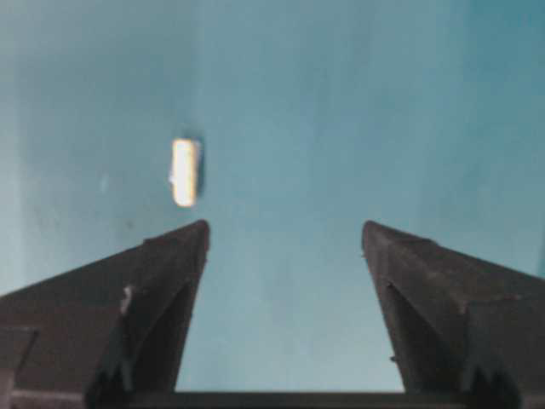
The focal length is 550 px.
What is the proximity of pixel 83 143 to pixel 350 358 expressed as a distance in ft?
0.478

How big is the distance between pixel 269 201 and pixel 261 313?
50mm

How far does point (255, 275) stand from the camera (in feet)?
0.774

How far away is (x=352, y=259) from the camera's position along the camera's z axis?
9.36 inches

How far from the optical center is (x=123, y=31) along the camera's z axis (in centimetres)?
21.2

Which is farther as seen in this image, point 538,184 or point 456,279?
point 538,184

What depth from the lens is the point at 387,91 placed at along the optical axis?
0.225 metres

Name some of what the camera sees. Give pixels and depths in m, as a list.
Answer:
- tiny short cream-beige cylindrical peg [185,172]: 0.220 m

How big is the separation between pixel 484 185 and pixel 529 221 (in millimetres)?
26

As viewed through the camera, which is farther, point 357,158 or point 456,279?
point 357,158

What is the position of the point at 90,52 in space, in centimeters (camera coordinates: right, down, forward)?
(-6.8, -6.1, 21.2)

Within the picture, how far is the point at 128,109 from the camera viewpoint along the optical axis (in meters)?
0.217

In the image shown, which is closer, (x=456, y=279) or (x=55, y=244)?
(x=456, y=279)

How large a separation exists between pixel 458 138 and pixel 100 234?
0.153 m

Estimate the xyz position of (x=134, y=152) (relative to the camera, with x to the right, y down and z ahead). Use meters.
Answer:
(-0.053, -0.024, 0.221)

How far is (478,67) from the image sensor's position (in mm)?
226

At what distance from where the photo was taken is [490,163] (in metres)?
0.234

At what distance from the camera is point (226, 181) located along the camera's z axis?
0.744ft
